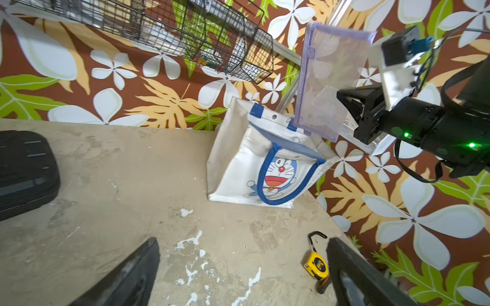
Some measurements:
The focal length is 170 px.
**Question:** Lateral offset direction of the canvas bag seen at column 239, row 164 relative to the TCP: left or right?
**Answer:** left

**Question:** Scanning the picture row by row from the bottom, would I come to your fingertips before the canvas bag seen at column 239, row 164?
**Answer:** yes

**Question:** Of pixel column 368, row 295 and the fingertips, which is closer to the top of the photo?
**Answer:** the fingertips

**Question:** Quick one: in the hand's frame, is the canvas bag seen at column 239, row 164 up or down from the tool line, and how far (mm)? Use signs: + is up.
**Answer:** -132

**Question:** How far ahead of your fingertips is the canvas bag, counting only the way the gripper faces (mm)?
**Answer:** 306

